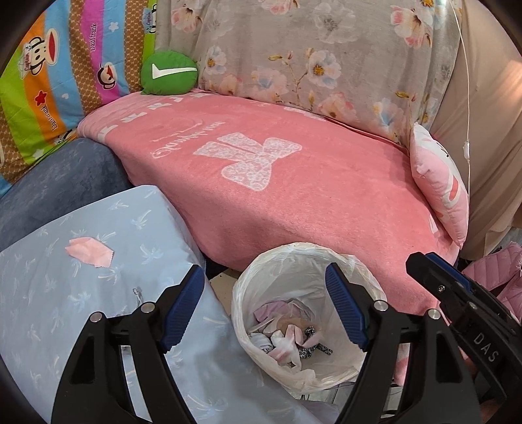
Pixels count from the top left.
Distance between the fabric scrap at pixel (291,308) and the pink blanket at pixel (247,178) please about 32.2 cm
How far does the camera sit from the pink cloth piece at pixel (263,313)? about 43.5 cm
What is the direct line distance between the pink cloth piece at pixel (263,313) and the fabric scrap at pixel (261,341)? about 7.6 cm
